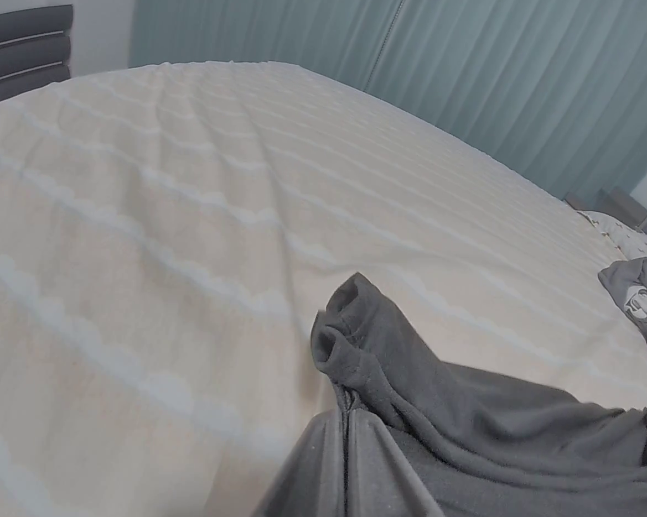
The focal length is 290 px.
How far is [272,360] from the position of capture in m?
0.152

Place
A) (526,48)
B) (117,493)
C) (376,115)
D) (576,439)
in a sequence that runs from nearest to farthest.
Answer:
(117,493) → (576,439) → (376,115) → (526,48)

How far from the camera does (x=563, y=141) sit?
1188 mm

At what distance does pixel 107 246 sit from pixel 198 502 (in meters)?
0.160

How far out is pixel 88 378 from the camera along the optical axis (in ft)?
0.358

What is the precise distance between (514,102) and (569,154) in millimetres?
447

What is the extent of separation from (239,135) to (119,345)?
0.998ft

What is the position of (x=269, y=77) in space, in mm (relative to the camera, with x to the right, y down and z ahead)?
(-160, -521, 746)

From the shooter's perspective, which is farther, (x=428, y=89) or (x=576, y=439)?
(x=428, y=89)

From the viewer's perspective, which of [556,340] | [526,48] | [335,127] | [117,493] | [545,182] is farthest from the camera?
[545,182]

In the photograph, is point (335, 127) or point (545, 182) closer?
point (335, 127)

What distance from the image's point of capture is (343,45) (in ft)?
4.186

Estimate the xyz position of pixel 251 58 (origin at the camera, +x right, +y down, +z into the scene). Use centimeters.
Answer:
(-42.4, -114.3, 143.5)

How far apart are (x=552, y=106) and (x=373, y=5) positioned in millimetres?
1042

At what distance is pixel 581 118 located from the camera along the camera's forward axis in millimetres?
1082

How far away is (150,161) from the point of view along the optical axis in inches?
9.95

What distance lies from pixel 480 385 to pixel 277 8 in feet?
5.937

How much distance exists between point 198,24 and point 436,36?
4.423 ft

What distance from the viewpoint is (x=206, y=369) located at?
0.444ft

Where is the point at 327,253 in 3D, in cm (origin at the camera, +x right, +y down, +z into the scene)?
(0.3, -0.4, 23.5)

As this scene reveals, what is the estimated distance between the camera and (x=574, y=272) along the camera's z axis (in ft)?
1.455

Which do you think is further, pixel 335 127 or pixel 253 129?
pixel 335 127

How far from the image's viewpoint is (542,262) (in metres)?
0.408
